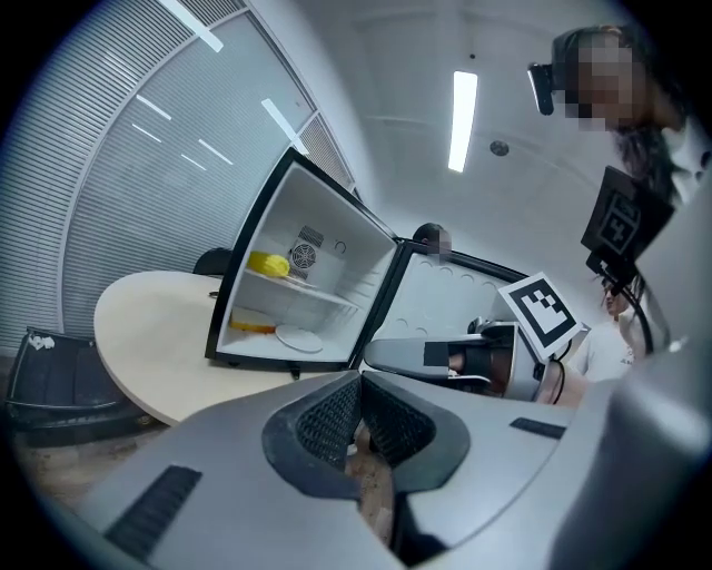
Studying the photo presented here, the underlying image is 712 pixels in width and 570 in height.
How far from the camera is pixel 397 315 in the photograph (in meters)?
0.464

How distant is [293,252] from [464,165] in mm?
2211

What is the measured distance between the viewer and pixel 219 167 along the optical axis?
795 millimetres

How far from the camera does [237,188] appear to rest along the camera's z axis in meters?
0.979

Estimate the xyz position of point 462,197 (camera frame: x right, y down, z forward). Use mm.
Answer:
(1764, -1487, 2366)

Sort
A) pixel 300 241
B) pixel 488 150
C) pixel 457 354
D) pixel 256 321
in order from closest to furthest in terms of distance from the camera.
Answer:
pixel 457 354 < pixel 256 321 < pixel 300 241 < pixel 488 150

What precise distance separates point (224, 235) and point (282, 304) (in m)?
1.001

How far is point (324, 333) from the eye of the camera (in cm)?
61.6

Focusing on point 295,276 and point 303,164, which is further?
point 295,276

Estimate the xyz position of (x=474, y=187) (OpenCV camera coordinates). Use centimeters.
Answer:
(196.6, -165.3, 224.6)

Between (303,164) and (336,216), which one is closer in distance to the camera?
(303,164)

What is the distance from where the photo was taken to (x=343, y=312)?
59.1cm

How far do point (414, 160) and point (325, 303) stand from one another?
115.25 inches

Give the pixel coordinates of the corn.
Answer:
(266, 263)

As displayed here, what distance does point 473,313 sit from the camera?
37.2 centimetres

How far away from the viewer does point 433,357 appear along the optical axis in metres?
0.108

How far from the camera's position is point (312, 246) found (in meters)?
0.562

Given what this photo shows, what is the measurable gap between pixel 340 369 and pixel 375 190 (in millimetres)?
2825
